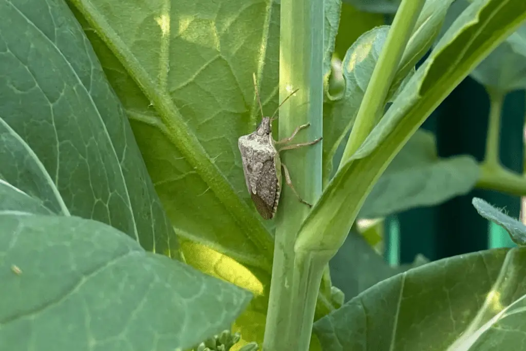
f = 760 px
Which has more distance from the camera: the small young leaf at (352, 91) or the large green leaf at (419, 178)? large green leaf
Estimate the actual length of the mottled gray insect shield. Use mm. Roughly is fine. 17
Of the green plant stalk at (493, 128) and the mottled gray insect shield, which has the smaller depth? mottled gray insect shield
